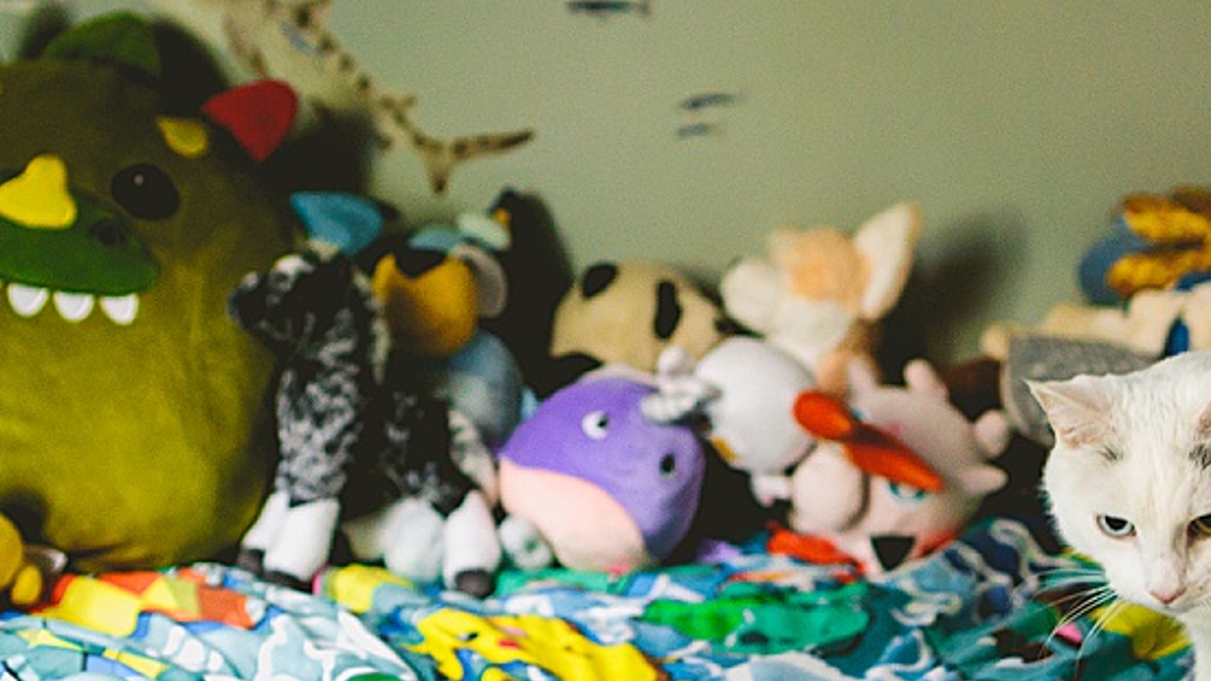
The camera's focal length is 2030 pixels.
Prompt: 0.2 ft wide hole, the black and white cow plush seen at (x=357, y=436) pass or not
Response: No.

